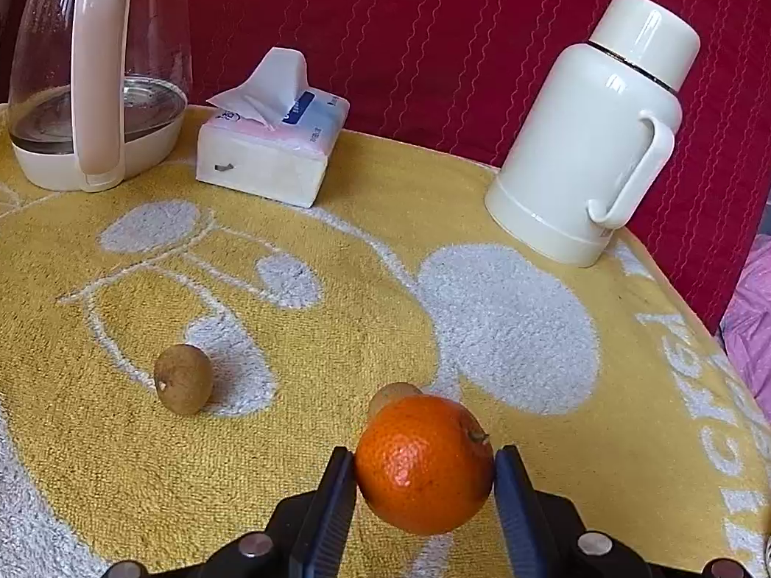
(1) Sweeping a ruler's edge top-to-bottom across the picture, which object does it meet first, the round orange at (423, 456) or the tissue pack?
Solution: the tissue pack
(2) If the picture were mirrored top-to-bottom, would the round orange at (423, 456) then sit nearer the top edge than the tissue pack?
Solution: yes
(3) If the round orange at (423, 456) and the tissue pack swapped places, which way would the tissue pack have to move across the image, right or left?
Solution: right
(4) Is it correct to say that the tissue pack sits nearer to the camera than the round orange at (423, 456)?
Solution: no
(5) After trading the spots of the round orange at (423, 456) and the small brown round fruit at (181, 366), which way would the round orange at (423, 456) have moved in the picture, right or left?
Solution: left
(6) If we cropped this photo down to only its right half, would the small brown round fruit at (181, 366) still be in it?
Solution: no
